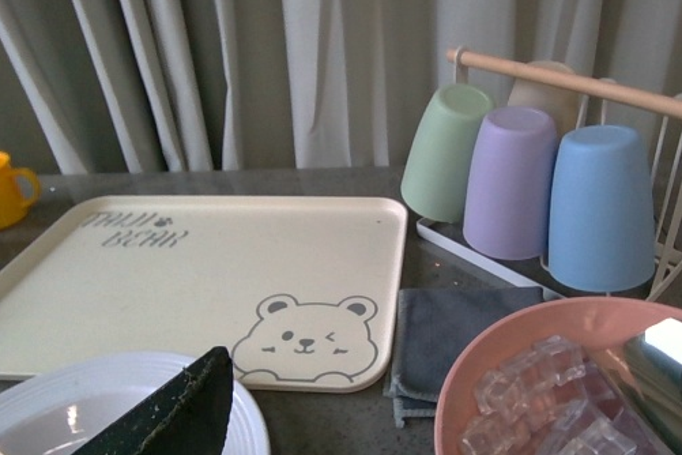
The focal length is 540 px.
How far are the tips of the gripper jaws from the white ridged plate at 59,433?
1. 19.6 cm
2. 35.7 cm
2
